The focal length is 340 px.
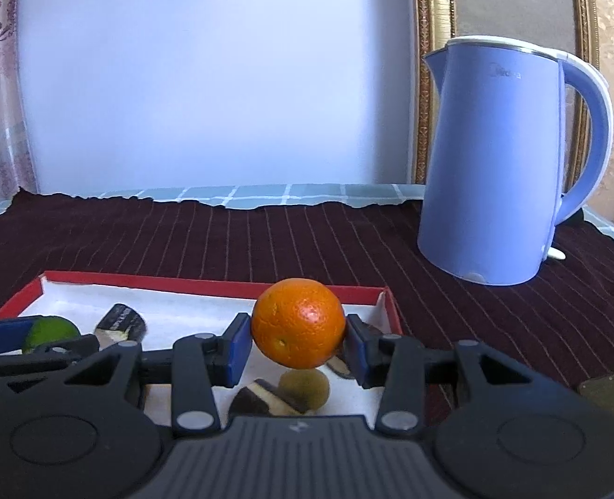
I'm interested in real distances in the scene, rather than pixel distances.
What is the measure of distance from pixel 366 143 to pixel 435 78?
17.50 inches

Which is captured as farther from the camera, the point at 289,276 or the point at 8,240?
the point at 8,240

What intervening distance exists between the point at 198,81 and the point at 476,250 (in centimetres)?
72.8

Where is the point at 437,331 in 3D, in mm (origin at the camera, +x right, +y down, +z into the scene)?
(103, 65, 256)

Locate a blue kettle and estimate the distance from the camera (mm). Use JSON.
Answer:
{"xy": [494, 163], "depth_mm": 275}

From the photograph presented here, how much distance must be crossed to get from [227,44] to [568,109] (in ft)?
2.536

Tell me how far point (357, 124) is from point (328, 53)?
0.172m

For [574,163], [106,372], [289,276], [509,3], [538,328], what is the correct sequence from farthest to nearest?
[574,163] > [509,3] > [289,276] > [538,328] > [106,372]

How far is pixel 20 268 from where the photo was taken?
337 mm

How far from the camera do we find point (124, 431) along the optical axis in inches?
1.96

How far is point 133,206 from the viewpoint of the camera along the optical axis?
511 millimetres

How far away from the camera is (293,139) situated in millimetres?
777

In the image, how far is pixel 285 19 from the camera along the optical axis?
2.122 feet

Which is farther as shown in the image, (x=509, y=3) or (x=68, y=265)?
(x=509, y=3)

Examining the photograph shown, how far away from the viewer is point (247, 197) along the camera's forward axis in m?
0.537

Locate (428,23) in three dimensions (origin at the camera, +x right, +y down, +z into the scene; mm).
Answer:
(224, -407, 511)

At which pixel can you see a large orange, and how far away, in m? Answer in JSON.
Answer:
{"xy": [298, 323], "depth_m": 0.127}

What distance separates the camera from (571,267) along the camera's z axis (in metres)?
0.318

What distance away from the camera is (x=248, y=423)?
0.057m
